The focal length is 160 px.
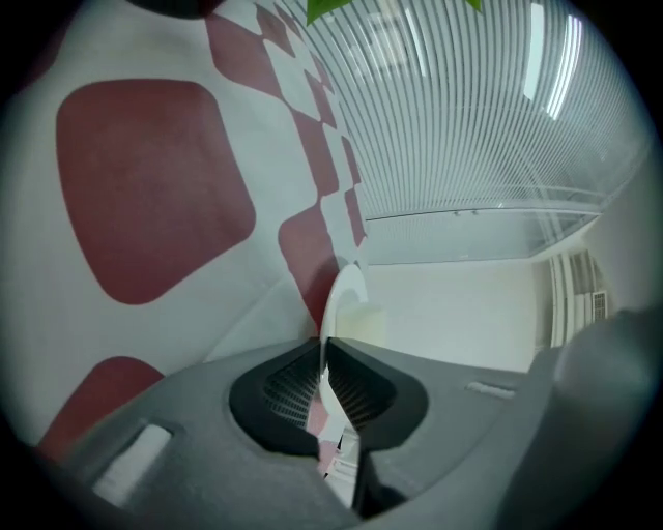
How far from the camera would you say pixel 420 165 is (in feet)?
1.571

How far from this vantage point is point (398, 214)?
2.664 feet

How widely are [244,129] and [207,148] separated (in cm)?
2.9

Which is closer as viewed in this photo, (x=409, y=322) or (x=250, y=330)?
(x=250, y=330)

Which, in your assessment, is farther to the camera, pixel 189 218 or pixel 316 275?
pixel 316 275

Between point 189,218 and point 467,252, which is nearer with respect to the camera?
point 189,218

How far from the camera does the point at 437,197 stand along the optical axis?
623 millimetres

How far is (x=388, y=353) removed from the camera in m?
0.079

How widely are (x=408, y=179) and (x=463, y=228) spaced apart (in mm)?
635

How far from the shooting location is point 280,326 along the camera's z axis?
8.4 cm

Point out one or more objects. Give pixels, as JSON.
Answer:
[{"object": "plate", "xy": [347, 296]}]

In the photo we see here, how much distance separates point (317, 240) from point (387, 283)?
2.025 metres

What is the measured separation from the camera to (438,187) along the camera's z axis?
567mm

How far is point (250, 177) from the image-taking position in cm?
6.9

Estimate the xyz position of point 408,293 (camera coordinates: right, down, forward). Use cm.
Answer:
(101.0, 38.1, 184.0)

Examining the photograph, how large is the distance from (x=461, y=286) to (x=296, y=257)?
216.9 cm

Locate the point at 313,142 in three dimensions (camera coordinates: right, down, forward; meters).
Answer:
(-0.015, -0.119, 0.130)

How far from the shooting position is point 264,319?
0.244 ft
